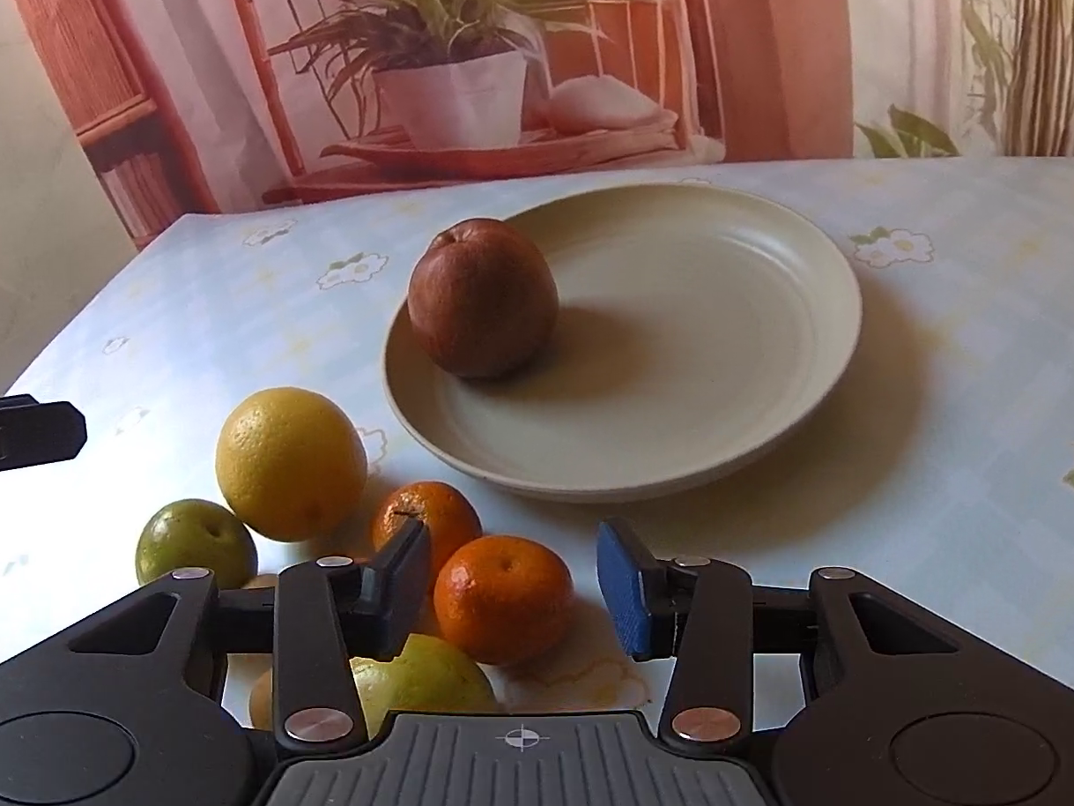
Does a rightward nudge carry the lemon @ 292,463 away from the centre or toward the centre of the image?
toward the centre
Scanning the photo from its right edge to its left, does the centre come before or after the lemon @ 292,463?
before
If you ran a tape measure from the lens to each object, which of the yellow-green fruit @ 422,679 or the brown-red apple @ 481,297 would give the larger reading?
the brown-red apple
